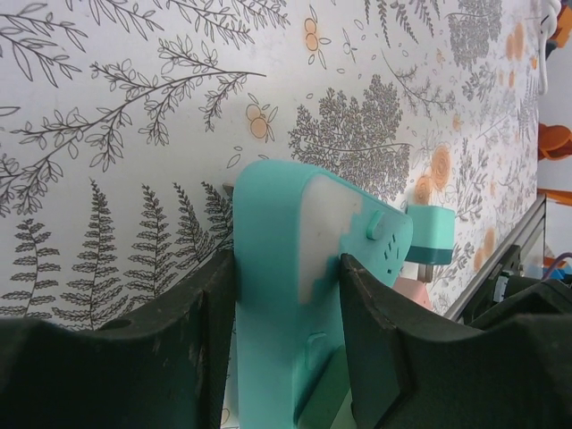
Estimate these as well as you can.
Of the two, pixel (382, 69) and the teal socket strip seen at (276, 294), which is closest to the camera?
the teal socket strip seen at (276, 294)
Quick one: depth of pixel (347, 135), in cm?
21.6cm
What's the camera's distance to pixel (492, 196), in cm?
42.8cm
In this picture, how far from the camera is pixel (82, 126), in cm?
11.7cm
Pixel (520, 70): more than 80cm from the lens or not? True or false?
false
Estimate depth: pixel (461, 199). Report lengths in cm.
35.8cm
